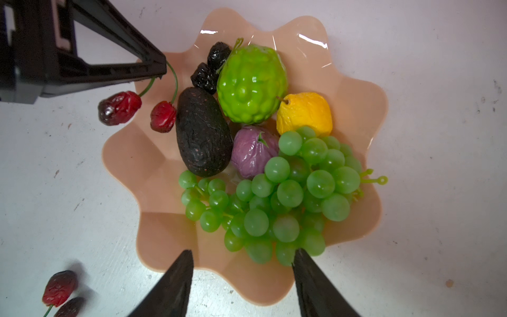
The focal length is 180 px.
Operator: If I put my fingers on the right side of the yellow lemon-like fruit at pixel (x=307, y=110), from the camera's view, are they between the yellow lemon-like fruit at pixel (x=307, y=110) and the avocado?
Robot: no
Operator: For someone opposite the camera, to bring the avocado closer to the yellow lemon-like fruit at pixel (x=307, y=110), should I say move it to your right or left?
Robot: left
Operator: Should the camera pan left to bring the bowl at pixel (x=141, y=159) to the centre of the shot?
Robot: yes
